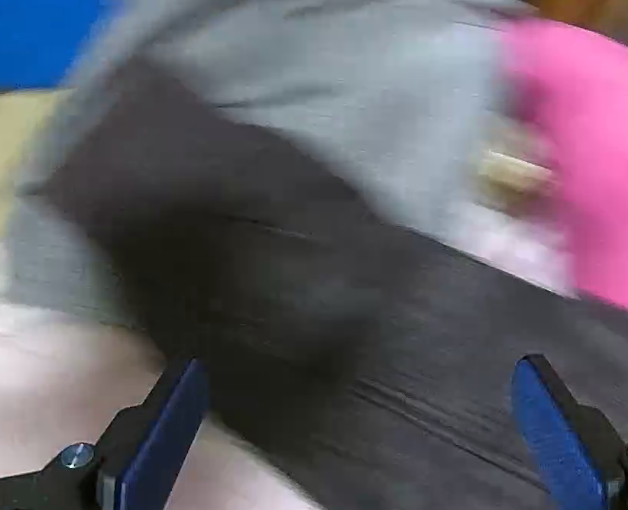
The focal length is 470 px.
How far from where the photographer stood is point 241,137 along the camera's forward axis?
0.786 ft

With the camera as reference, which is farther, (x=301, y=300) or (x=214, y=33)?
(x=214, y=33)

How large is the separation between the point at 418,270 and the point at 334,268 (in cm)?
3.6

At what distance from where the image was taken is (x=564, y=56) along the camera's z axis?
0.282 m

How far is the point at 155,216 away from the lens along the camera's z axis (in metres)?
0.217

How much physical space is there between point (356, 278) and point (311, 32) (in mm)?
164

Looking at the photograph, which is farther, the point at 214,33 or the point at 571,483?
the point at 214,33

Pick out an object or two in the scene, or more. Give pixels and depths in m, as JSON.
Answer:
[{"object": "jacket", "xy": [326, 261], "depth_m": 0.205}]

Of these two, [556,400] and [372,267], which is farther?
[372,267]

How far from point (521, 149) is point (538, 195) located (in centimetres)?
3.7

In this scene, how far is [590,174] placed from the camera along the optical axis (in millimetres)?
248

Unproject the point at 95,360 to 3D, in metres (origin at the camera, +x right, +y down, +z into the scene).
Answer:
(-0.101, 0.049, 0.196)

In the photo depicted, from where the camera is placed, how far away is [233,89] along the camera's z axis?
246 millimetres

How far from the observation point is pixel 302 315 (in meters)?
0.193

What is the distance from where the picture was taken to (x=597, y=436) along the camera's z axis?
72 millimetres

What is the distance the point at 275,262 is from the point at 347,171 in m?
0.077

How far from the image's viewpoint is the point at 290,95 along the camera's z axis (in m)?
0.256

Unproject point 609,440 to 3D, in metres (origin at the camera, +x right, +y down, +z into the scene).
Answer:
(0.054, 0.036, 0.070)
